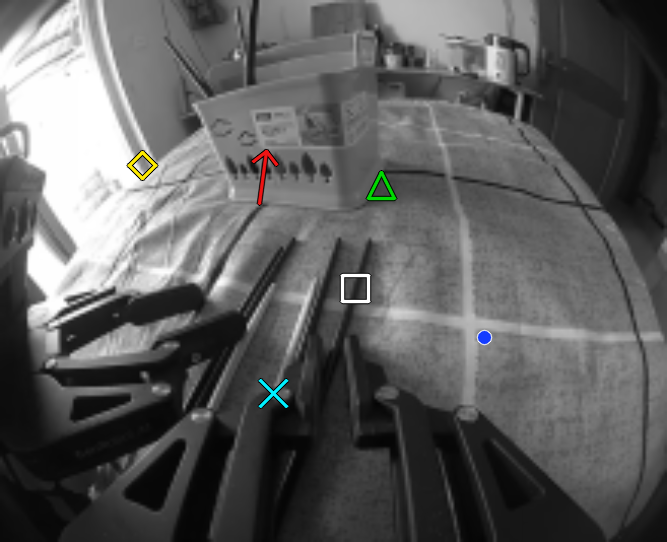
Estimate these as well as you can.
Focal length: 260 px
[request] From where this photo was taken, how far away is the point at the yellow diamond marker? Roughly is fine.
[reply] approx. 1008 mm
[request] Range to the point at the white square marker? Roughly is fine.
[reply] approx. 148 mm
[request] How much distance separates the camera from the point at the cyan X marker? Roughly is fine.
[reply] approx. 79 mm
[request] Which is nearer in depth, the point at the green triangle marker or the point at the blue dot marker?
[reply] the point at the blue dot marker
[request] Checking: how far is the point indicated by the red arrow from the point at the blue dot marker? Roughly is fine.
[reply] approx. 199 mm
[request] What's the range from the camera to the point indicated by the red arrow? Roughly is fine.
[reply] approx. 183 mm
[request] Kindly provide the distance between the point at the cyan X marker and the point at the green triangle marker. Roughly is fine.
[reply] approx. 192 mm
